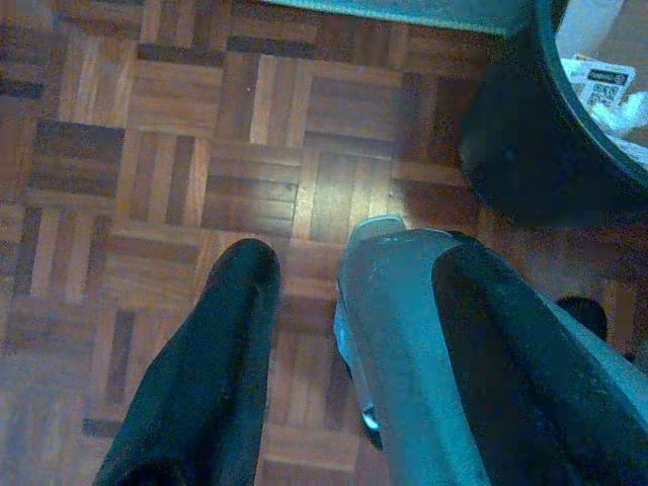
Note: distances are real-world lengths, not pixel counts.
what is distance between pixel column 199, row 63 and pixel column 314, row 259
About 32.0 centimetres, straight-line.
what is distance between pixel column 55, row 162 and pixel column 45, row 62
About 14.5 centimetres, straight-line.
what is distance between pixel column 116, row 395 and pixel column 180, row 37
About 50.5 centimetres, straight-line.
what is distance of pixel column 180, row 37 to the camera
Depth: 57.5 centimetres.
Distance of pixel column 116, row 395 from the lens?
It's 55.8 centimetres away.
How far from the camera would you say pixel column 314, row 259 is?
It's 56.3 centimetres away.
